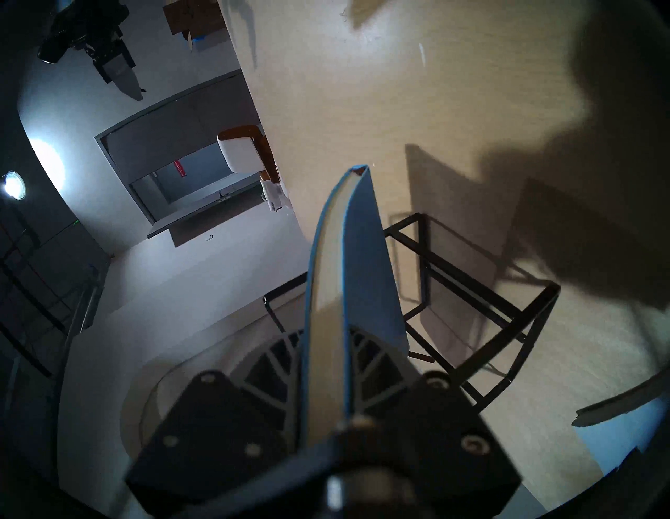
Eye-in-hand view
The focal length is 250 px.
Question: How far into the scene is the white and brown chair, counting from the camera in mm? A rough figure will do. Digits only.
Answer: 2254

